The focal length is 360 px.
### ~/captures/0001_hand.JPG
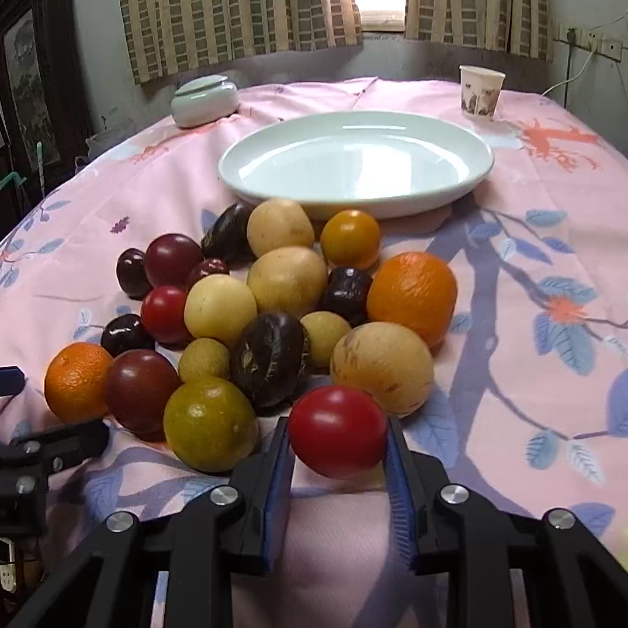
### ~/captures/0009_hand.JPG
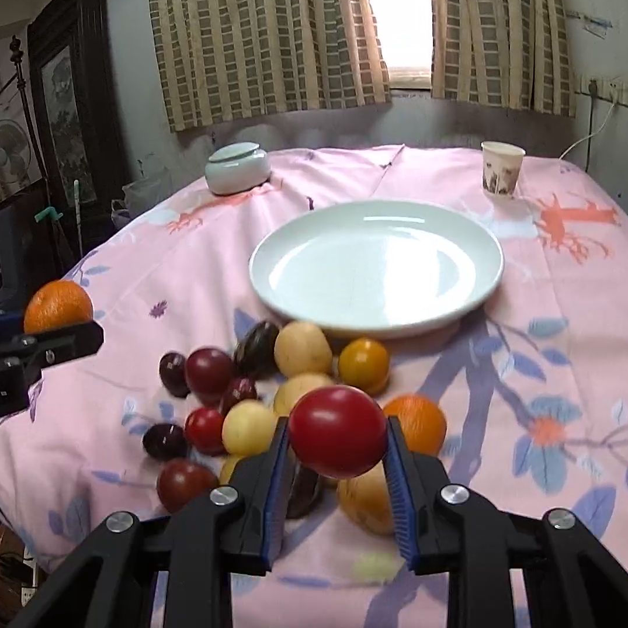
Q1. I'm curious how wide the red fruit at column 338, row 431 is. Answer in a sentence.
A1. For the red fruit at column 338, row 431, the width is 3.0 centimetres.

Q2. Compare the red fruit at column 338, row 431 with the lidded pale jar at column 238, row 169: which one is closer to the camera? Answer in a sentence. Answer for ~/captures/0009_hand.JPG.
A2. Weighing the red fruit at column 338, row 431 against the lidded pale jar at column 238, row 169 for camera distance, the nearer is the red fruit.

